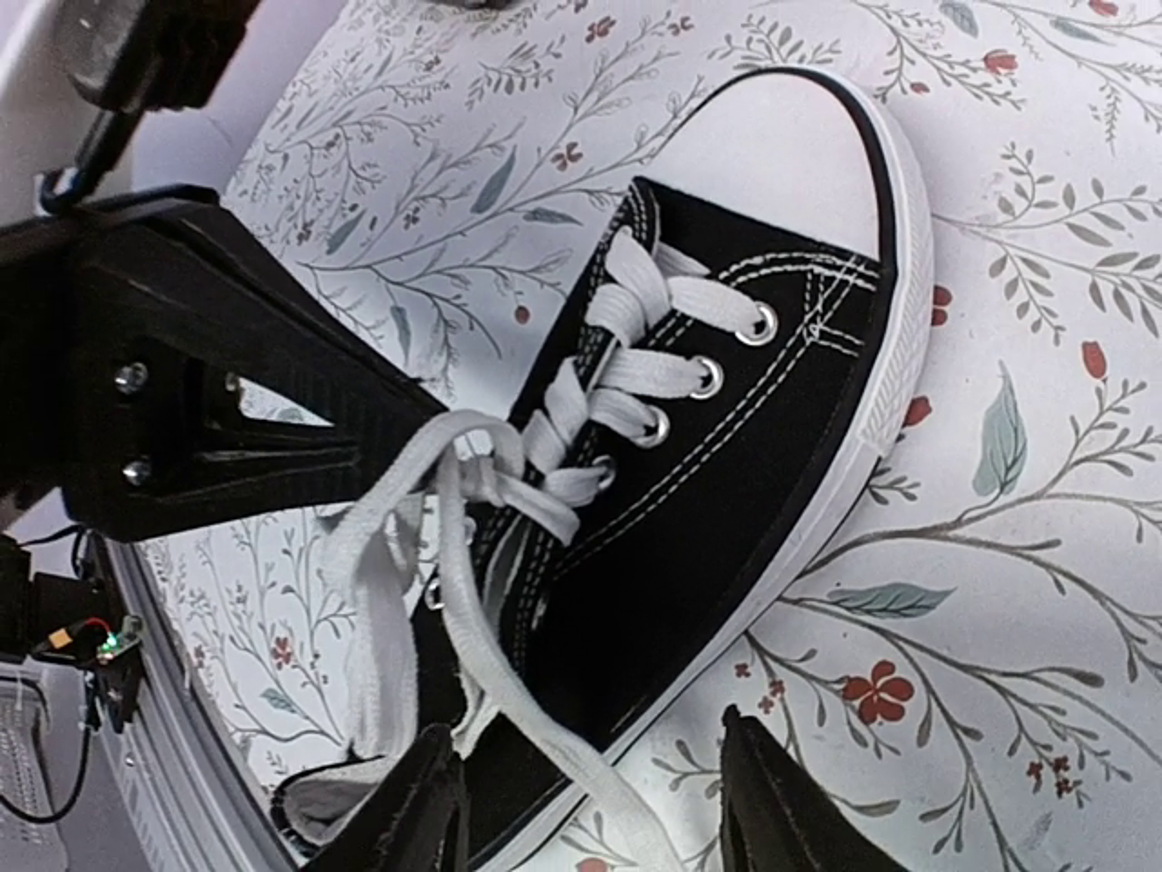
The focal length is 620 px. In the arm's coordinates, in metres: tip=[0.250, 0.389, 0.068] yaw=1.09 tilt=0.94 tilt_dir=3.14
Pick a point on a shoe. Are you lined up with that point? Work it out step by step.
Shoe: at (709, 413)
Spot straight below the gripper: (719, 712)
Gap right in the image: about 0.013 m
Gap up in the image: about 0.066 m
Image right, in the arm's axes = (cos(yaw), sin(yaw)) = (cos(1.09), sin(1.09)) = (0.462, 0.887)
Image up, in the arm's axes = (-sin(yaw), cos(yaw)) = (-0.887, 0.462)
Move = gap right * image right + gap up * image up = 0.013 * (0.462, 0.887) + 0.066 * (-0.887, 0.462) = (-0.053, 0.042) m
Goal = tip + move = (0.250, 0.389) + (-0.053, 0.042) = (0.197, 0.431) m
Distance to move = sqrt((-0.053)^2 + 0.042^2) = 0.068 m
Lined up (within 0.02 m)? 0.068 >= 0.02, so no
